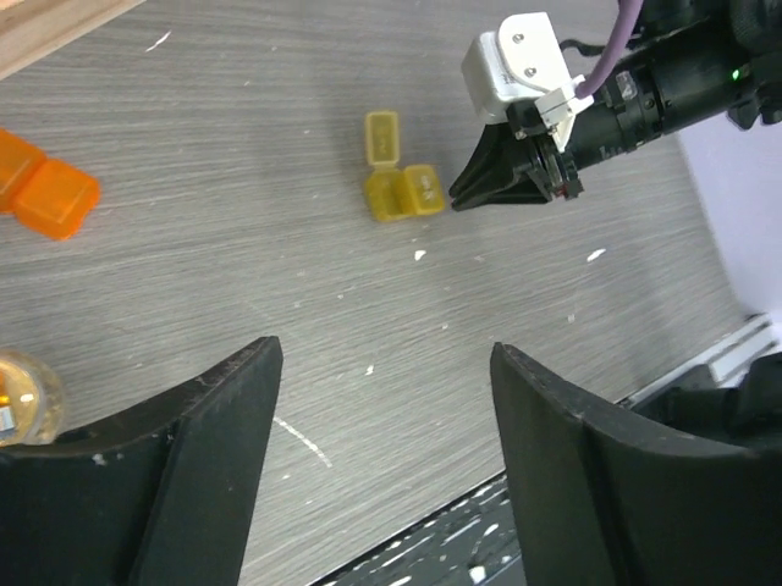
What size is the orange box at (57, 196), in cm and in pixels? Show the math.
Real size ≈ 3.9 cm
Edge pixels: (34, 229), (77, 170)
Size in the image = √((77 − 34)² + (229 − 170)²) = 73 px
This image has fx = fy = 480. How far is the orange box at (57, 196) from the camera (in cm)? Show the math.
Distance from the camera = focal length × real size ÷ size in the image = 480 × 3.9 ÷ 73 = 25.6 cm
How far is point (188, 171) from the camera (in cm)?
31.4
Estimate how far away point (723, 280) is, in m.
0.663
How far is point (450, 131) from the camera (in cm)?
44.7
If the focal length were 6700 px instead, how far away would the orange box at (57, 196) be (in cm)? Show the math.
Distance from the camera = focal length × real size ÷ size in the image = 6700 × 3.9 ÷ 73 = 357.9 cm
